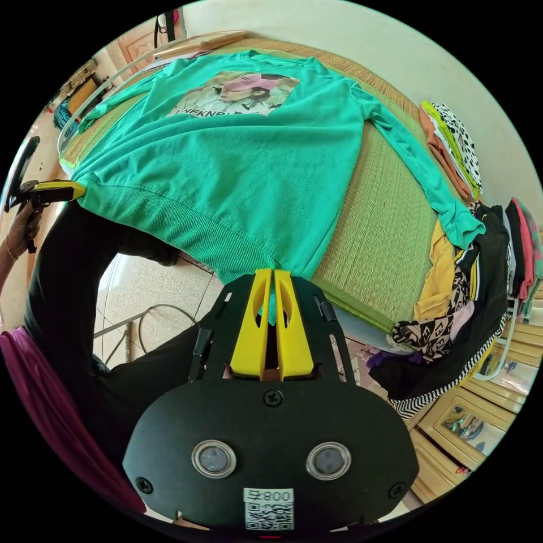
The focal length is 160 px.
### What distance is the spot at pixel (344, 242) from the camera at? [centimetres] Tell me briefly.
Estimated at 20.8 cm.

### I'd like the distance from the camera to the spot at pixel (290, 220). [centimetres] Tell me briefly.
19.1 cm.

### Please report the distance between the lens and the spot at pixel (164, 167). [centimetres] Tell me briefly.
Around 17.2 cm.

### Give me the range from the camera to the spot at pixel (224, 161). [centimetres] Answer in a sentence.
The depth is 18.5 cm.

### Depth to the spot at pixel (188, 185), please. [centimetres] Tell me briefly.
17.7 cm from the camera.

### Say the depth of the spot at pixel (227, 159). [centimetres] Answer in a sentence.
It's roughly 18.6 cm from the lens.

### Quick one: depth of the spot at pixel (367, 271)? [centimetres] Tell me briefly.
21.1 cm, roughly.

